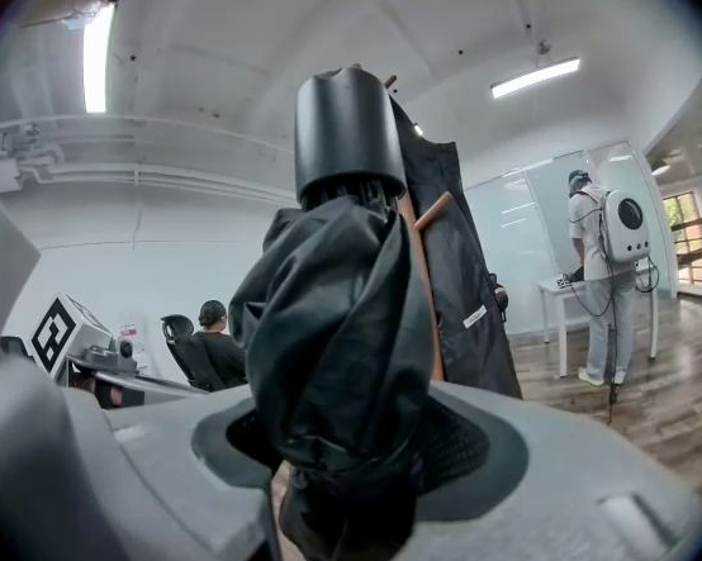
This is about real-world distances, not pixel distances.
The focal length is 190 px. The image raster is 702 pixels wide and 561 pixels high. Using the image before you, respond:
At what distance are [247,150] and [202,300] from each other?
7.577 ft

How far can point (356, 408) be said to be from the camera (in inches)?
2.58

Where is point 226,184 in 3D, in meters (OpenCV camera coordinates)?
(-1.807, -1.416, 2.343)

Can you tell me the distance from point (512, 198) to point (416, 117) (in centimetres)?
197.8

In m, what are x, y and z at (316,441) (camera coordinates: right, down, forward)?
(-0.015, 0.069, 0.067)

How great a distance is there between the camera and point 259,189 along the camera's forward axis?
107.14 inches

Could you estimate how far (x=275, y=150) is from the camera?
104.34 inches

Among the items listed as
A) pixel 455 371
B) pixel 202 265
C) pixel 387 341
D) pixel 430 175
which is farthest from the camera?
pixel 202 265

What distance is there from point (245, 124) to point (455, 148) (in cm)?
332.5

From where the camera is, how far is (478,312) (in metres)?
0.32

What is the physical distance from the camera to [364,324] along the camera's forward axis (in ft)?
0.22

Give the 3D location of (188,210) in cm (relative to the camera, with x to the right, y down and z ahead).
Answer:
(-233.7, -102.5, 219.0)

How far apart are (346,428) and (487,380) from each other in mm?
378

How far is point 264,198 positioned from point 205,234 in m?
1.10

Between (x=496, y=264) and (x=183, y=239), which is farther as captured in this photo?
(x=496, y=264)

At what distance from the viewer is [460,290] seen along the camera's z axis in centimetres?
33.0

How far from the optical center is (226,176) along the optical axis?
235.5 cm

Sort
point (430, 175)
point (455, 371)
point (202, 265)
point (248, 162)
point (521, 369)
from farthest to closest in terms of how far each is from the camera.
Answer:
1. point (248, 162)
2. point (202, 265)
3. point (521, 369)
4. point (430, 175)
5. point (455, 371)

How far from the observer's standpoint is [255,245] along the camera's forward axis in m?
2.90

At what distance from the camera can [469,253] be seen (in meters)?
0.34

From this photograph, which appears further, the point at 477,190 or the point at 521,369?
the point at 477,190

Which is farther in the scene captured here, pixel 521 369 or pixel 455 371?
pixel 521 369

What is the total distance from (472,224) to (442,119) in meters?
3.64
